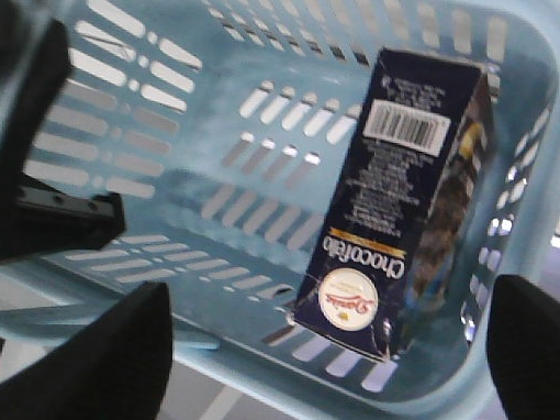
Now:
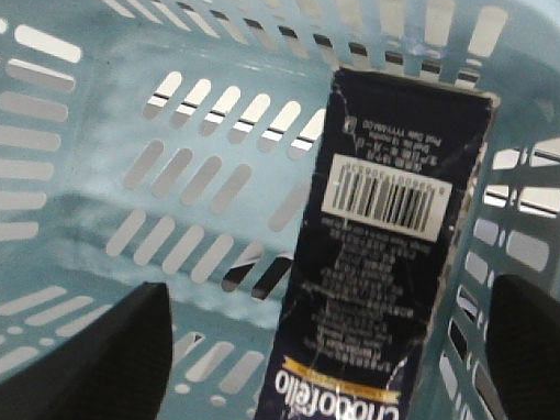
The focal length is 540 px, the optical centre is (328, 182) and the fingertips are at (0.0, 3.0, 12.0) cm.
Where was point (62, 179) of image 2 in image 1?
[175, 158]
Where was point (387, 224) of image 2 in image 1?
[405, 143]
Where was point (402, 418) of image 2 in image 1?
[407, 269]
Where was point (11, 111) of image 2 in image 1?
[149, 99]
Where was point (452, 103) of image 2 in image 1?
[456, 70]
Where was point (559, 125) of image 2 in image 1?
[541, 108]
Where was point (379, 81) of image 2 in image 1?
[407, 57]
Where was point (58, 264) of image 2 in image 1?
[165, 221]
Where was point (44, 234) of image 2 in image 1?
[157, 197]
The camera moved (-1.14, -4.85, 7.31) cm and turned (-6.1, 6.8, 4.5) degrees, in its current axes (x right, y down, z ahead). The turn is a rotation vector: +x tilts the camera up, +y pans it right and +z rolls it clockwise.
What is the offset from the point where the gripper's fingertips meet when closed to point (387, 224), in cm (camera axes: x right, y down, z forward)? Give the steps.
In image 1: (405, 143)
Lens distortion: small
Corrected for the turn = (405, 143) rotated by (6.1, -6.8, -4.5) degrees = (335, 82)
Shift in y = 82 - 224 = -142 px
Pixels from centre = 82 - 182 = -100 px
Depth = (focal length × move down - pixels from centre × move ahead) / shift = (540 × (-4.85) - (-100) × 7.31) / (-142) = (-2619 - (-731)) / (-142) = -1888 / (-142) = 13.3 cm
Right of the camera = (x - centre x) × depth / focal length = (387 - 328) × 13.3 / 540 = 1.5 cm
Down from the camera = (y - centre y) × depth / focal length = (224 - 182) × 13.3 / 540 = 1.0 cm
Offset = (right, down, depth) - fingertips = (1.5, 1.0, 13.3) - (0.0, 3.0, 12.0) = (1.5, -2.0, 1.3) cm
Would closing now pinch that exact spot? no
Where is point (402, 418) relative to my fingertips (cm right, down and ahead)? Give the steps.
In image 1: (407, 269)
Lens distortion: small
Corrected for the turn = (407, 269) rotated by (6.1, -6.8, -4.5) degrees = (346, 206)
Shift in y = 206 - 418 = -212 px
Pixels from centre = 206 - 182 = 24 px
Depth = (focal length × move down - pixels from centre × move ahead) / shift = (540 × (-4.85) - 24 × 7.31) / (-212) = (-2619 - 175.44) / (-212) = -2794.44 / (-212) = 13.2 cm
Right of the camera = (x - centre x) × depth / focal length = (402 - 328) × 13.2 / 540 = 1.8 cm
Down from the camera = (y - centre y) × depth / focal length = (418 - 182) × 13.2 / 540 = 5.8 cm
Offset = (right, down, depth) - fingertips = (1.8, 5.8, 13.2) - (0.0, 3.0, 12.0) = (1.8, 2.8, 1.2) cm
Would closing now pinch that exact spot? no
